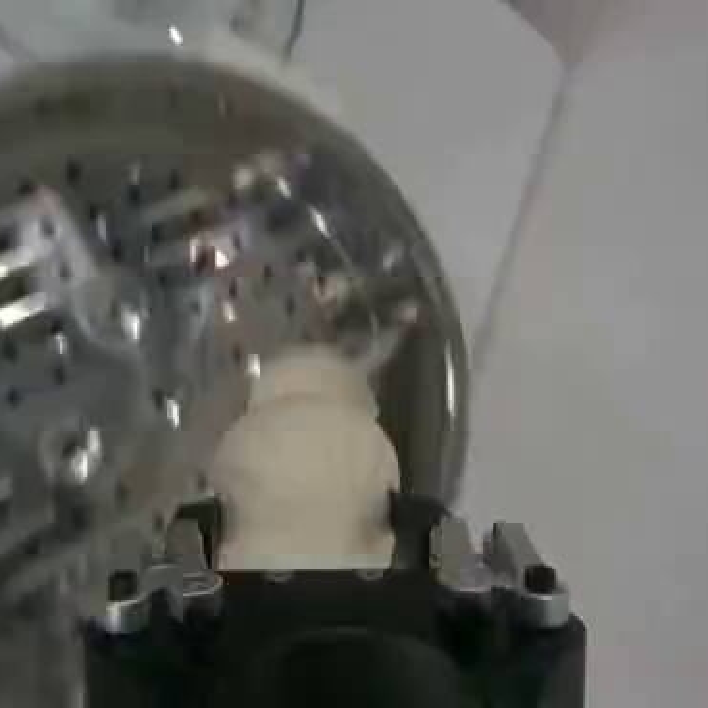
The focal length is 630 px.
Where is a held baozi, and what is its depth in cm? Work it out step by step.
Position in the image: (304, 462)
Opposite edges: (214, 458), (397, 458)
Size in pixels = 397 − 214 = 183 px
Physical size ≈ 6.0 cm
Depth = focal length × physical size ÷ size in pixels = 630 × 6.0 ÷ 183 = 20.7 cm
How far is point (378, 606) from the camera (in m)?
0.13
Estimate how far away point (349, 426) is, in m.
0.20
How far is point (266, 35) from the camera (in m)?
0.54
